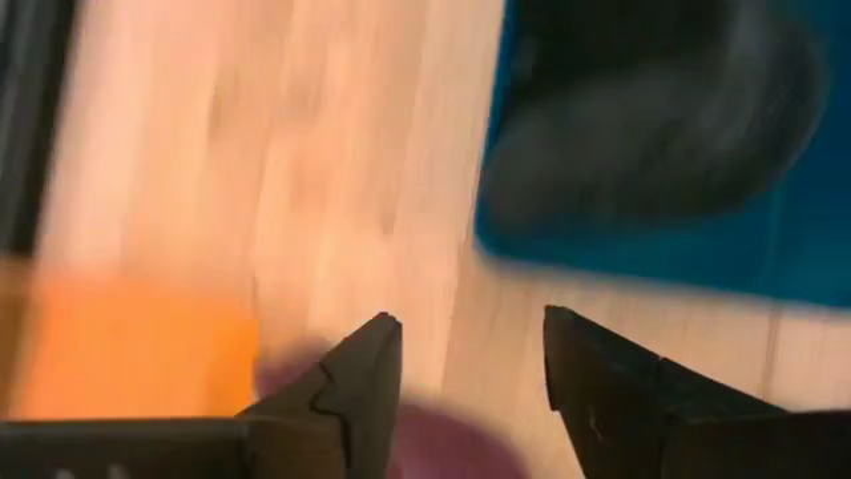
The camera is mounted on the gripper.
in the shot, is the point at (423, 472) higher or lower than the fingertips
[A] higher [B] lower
[B]
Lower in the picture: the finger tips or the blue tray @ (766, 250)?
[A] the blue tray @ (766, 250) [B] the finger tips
[B]
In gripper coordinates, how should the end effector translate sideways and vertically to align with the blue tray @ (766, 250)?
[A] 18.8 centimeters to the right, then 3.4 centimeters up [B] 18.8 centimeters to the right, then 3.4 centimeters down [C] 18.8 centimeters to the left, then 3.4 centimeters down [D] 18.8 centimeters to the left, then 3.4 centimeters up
[B]
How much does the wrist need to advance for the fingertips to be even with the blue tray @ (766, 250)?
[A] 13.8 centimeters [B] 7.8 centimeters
[A]
